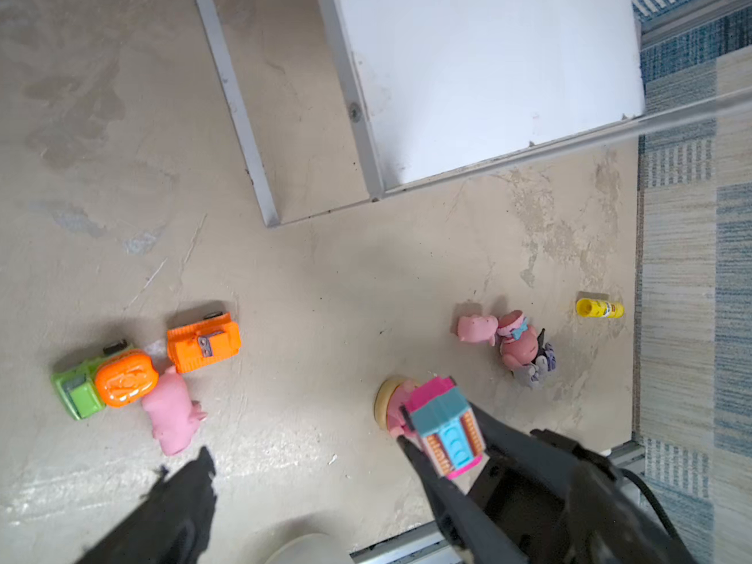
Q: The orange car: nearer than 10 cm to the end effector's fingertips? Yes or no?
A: no
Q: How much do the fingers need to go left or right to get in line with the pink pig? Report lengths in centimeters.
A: Maybe 13.5 cm to the left.
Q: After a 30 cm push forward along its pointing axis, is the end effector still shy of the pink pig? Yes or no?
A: no
